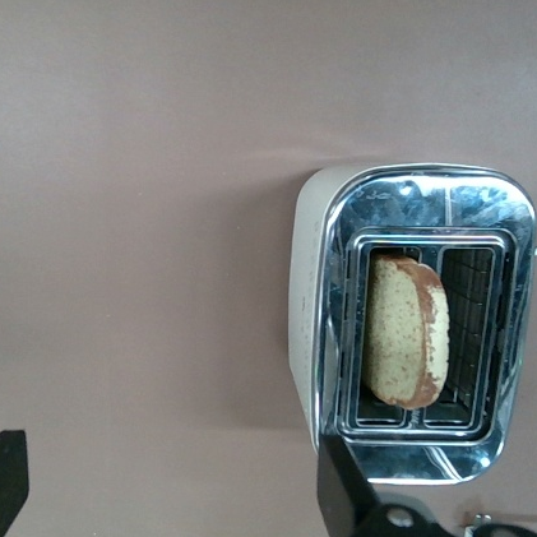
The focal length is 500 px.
Camera-to-toaster range (cm)? Just the number.

34.2

I need the length of the bread. I need it in cm. Just the number.

10.3

